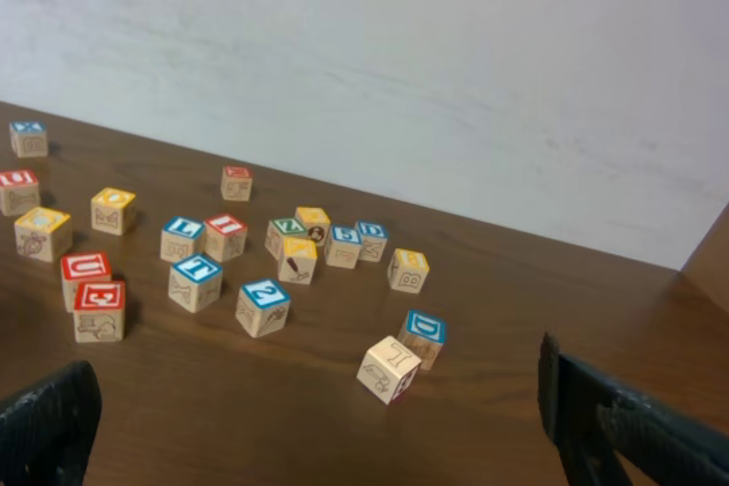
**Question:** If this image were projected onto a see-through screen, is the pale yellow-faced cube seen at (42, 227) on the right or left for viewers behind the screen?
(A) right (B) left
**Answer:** A

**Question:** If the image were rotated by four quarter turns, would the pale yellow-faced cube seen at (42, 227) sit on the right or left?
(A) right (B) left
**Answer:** B

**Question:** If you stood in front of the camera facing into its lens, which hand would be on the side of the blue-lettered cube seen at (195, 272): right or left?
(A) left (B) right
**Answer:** B

